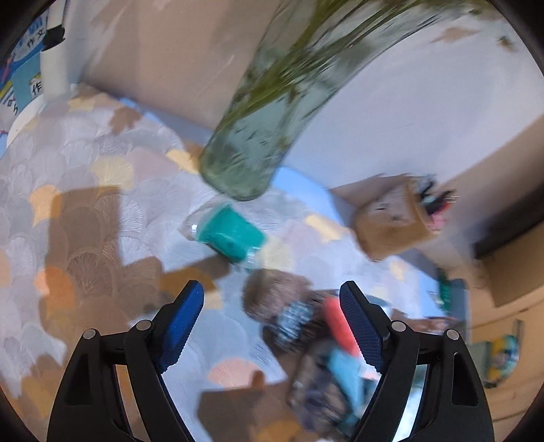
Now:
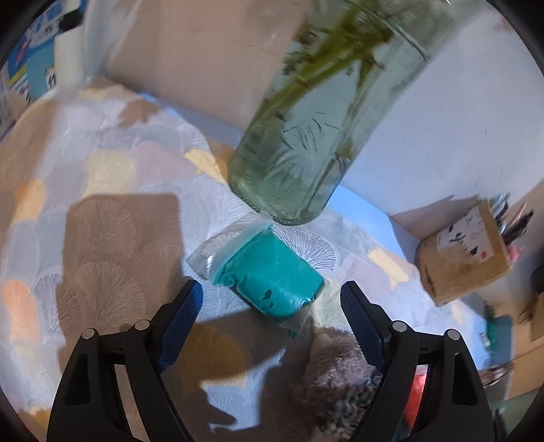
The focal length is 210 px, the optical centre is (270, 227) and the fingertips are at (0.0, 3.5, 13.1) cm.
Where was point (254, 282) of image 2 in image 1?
[221, 238]
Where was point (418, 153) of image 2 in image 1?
[347, 141]
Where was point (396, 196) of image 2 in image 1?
[332, 173]
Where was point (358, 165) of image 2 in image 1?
[297, 152]
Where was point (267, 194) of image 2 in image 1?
[227, 180]
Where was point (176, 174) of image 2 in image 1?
[164, 171]
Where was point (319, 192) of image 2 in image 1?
[264, 174]
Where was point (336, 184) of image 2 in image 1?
[276, 167]
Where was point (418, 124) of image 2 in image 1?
[347, 119]
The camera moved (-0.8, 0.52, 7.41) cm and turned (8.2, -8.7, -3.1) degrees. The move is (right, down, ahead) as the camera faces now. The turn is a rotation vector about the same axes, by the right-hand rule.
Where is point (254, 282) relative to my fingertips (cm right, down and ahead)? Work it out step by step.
In image 1: (221, 238)
Lens distortion: small
Corrected for the turn = (221, 238) rotated by (-8.2, 8.7, 3.1) degrees = (252, 266)
Shift in y = 266 - 282 = -16 px
Pixels from centre = 266 - 227 = 39 px
Depth = (focal length · move down - pixels from centre · move ahead) / shift = (210 · 0.52 - 39 · 7.41) / (-16) = (109.2 - 288.99) / (-16) = -179.79 / (-16) = 11.2 cm
Right of the camera = (x - centre x) · depth / focal length = (254 - 270) · 11.2 / 210 = -0.9 cm
Down from the camera = (y - centre y) · depth / focal length = (282 - 227) · 11.2 / 210 = 2.9 cm
From the fingertips = (right, down, depth) - fingertips = (-0.9, 2.9, 11.2) - (0.0, 3.5, 13.1) = (-0.9, -0.6, -1.9) cm
If I closed now, would that point be between the fingertips? yes
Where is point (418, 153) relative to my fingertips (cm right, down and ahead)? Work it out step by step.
In image 1: (347, 141)
Lens distortion: too large to triangulate
Depth ≈ 16.1 cm
Right of the camera ≈ 14.7 cm
Down from the camera ≈ -7.4 cm
From the fingertips = (right, down, depth) - fingertips = (14.7, -7.4, 16.1) - (0.0, 3.5, 13.1) = (14.7, -10.9, 3.0) cm
If I closed now, would that point be between the fingertips? no
